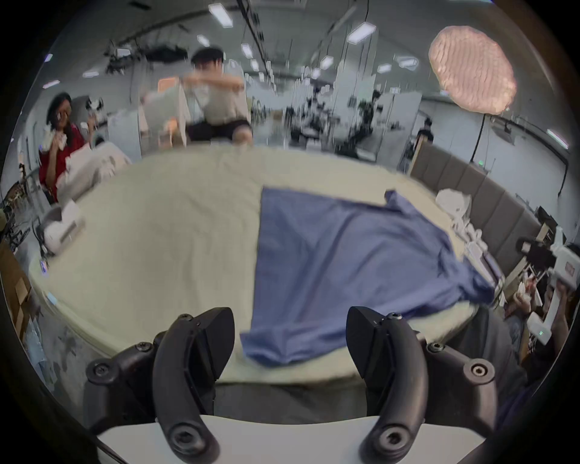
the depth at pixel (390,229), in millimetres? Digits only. 449
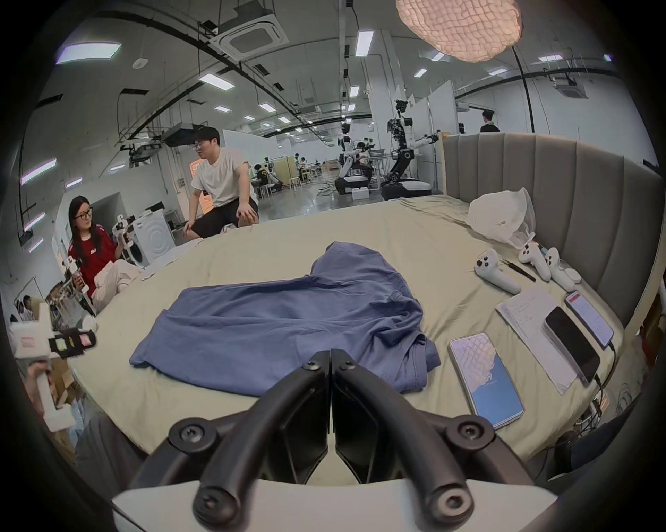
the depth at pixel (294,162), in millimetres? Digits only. 5944
